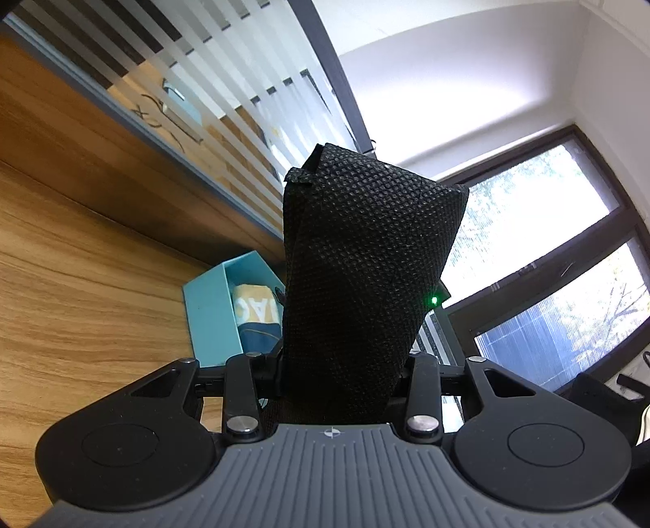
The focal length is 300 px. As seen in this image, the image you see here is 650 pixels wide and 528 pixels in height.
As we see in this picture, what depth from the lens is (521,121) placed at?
1.384 metres

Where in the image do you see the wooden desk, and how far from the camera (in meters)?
[81,284], 0.244 meters

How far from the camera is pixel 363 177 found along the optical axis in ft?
0.261

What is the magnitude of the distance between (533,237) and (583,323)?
59.8cm

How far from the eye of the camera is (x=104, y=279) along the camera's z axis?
0.918 feet

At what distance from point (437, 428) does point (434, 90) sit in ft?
4.690

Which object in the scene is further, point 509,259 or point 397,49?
point 509,259

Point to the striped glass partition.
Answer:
[227,93]

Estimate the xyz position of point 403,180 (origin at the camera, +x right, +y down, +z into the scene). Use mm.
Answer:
(21, -22, 79)

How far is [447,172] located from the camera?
1.631 metres

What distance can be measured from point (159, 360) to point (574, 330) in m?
1.870

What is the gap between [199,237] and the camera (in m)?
0.437

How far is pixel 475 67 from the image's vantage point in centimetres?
105.3

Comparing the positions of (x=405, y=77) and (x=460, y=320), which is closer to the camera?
(x=405, y=77)

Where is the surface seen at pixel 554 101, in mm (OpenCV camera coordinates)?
(1366, -991, 1262)

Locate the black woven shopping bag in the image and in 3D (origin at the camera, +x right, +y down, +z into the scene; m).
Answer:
(366,276), at (0.011, 0.003, 0.084)

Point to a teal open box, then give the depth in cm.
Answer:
(211, 309), 38.5 cm

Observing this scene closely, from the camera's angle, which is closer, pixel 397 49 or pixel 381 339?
pixel 381 339

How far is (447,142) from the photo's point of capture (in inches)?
57.30

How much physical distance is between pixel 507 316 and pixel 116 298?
1707mm

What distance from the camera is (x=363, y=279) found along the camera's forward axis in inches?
3.30
